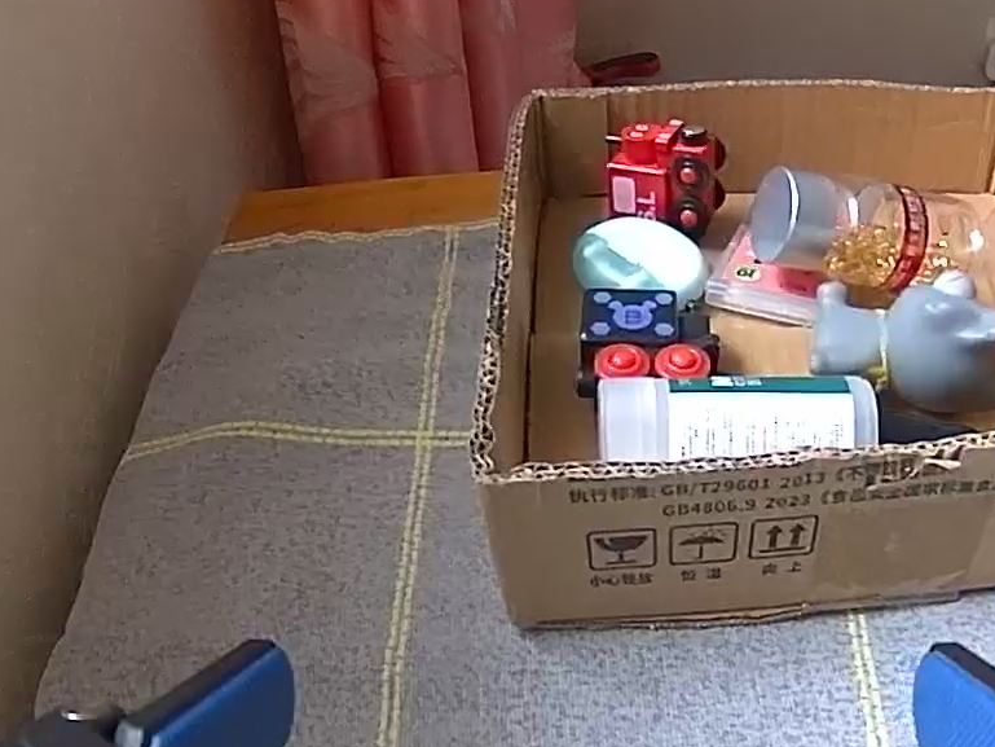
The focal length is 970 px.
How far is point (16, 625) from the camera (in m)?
0.320
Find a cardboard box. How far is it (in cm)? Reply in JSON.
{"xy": [855, 537], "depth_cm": 28.7}
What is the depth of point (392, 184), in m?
0.520
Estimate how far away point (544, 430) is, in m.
0.359
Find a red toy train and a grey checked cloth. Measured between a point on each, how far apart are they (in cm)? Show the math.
Red toy train: at (668, 171), depth ≈ 41.9 cm
Grey checked cloth: at (306, 382), depth ≈ 39.3 cm
Gap in the image plane ≈ 18.1 cm
Depth gap = 41.9 - 39.3 = 2.6 cm
Distance = √(gap in the image plane² + depth gap²) = √(18.1² + 2.6²) = 18.3 cm
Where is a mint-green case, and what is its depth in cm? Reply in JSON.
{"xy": [638, 259], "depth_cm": 39.8}
